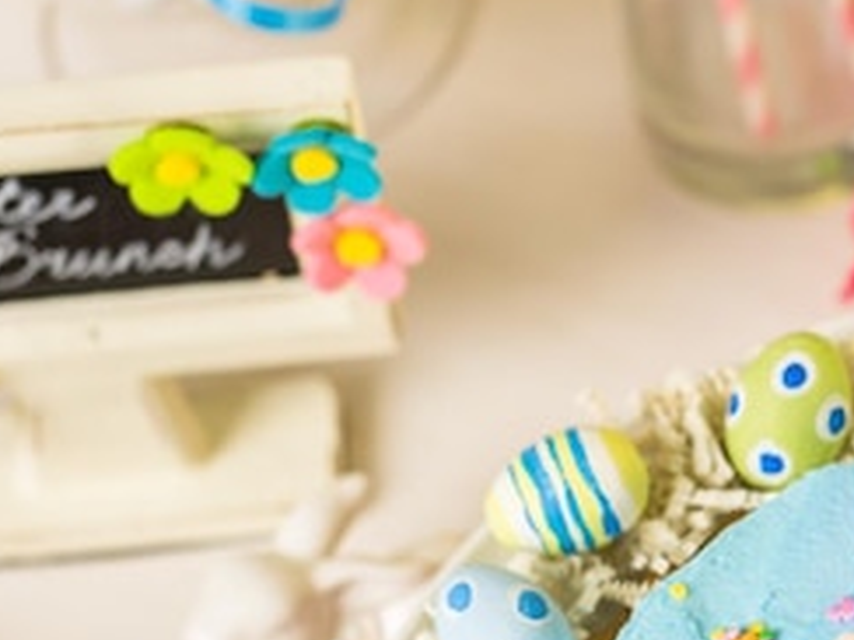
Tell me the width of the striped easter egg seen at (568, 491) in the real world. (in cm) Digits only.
2.6

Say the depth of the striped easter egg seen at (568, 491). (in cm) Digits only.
99.1

